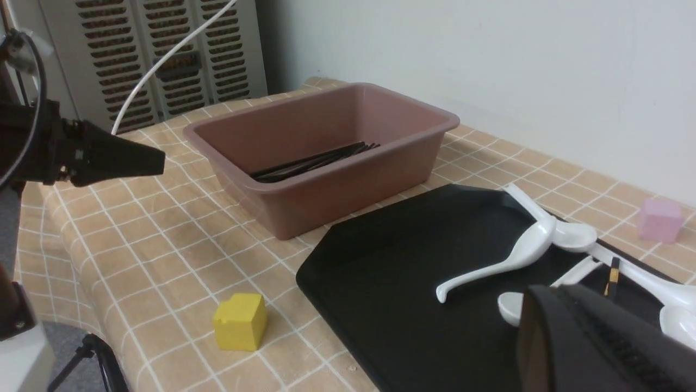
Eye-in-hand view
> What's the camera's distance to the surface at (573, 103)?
0.687 metres
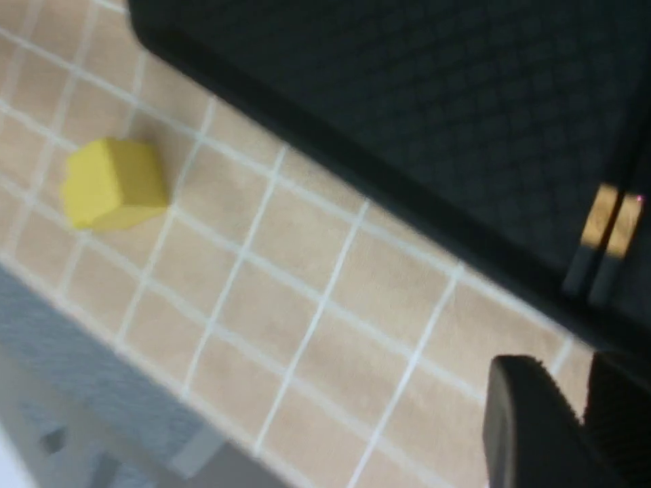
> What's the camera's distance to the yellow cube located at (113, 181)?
0.298 metres
